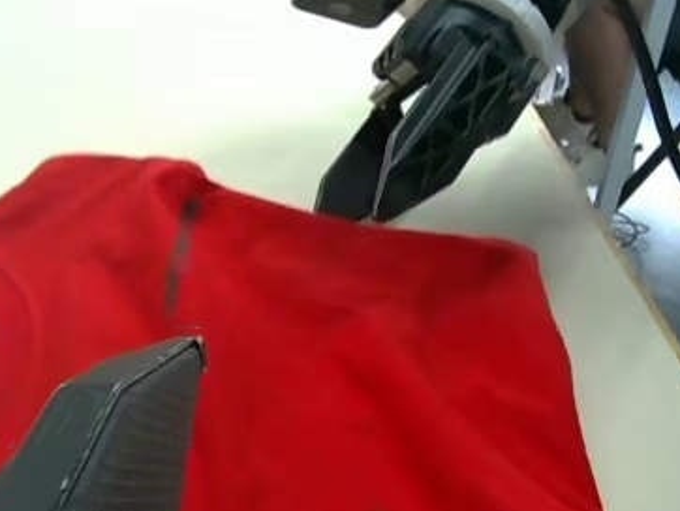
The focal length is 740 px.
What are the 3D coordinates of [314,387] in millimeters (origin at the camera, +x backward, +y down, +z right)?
(-246, 44, -8)

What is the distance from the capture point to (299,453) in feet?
0.734

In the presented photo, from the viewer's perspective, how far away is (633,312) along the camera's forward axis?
29.0 centimetres

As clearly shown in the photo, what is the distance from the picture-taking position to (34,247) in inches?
12.12

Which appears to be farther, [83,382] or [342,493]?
[342,493]

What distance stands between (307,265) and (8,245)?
12.3 centimetres

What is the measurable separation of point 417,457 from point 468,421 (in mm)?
23

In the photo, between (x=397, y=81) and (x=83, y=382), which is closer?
(x=83, y=382)

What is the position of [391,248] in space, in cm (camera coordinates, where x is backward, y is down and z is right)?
(-30.6, -0.2, 2.1)

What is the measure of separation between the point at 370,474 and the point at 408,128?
0.414 ft

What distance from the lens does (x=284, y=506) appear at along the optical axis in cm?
20.9

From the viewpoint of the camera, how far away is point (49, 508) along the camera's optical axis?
6.1 centimetres

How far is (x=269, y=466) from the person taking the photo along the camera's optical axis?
0.220m

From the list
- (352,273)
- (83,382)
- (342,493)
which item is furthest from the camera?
(352,273)

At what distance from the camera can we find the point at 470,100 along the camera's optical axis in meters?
0.276

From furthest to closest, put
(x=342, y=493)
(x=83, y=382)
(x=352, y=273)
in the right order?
(x=352, y=273), (x=342, y=493), (x=83, y=382)

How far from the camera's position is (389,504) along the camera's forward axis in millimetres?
209

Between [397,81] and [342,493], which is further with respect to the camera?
[397,81]

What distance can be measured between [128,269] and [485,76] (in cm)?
15.6

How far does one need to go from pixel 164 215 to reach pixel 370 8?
12.2 centimetres

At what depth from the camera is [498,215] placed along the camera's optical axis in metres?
0.343

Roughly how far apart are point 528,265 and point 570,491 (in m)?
0.111

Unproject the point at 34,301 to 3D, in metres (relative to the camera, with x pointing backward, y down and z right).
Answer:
(-0.278, 0.017, -0.112)
